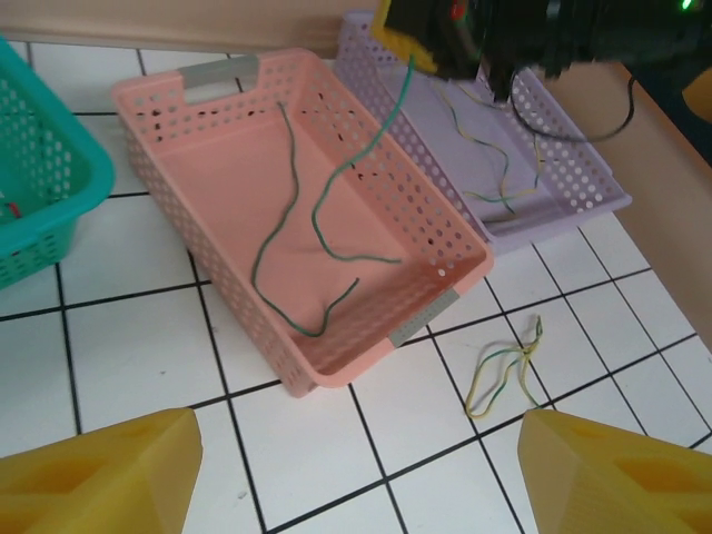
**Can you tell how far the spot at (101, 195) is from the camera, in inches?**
Around 10.7 inches.

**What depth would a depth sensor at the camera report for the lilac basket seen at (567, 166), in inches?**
Approximately 22.9 inches.

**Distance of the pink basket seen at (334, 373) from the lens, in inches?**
About 11.4 inches from the camera.

